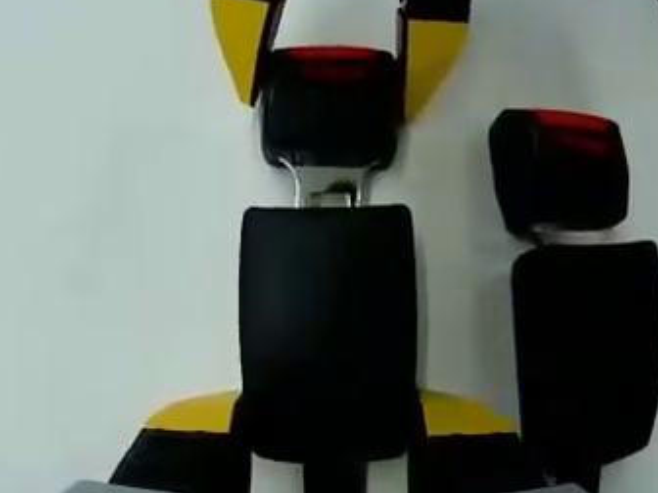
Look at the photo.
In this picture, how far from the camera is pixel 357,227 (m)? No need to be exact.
0.12
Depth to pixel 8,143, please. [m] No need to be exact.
0.16
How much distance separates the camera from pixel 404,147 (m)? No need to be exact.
0.16
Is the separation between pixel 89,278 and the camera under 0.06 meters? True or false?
False
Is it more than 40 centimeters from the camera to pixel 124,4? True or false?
False
